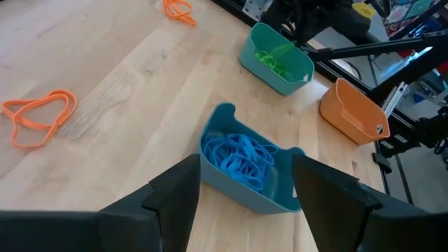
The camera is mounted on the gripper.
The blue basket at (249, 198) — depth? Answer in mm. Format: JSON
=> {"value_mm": 271}
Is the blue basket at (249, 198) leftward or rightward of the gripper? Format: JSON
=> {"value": "right"}
